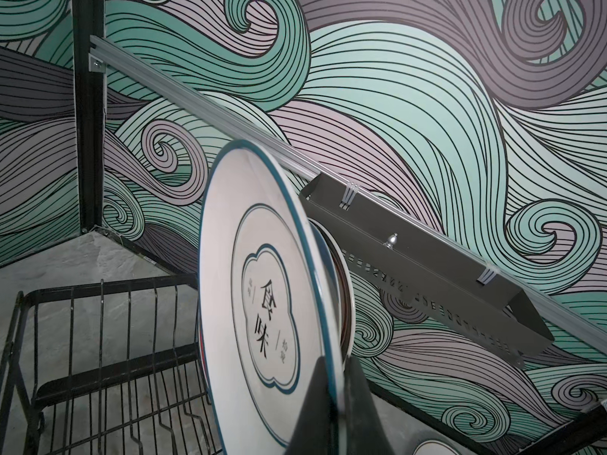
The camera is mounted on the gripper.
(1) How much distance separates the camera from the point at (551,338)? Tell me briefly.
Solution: The point at (551,338) sits about 0.311 m away.
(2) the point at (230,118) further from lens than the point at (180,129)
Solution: no
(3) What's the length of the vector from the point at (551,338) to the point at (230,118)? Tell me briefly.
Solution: The distance is about 0.591 m.
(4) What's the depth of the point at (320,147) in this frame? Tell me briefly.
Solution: 0.470 m.
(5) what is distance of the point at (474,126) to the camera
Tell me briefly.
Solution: Somewhere near 0.370 m.
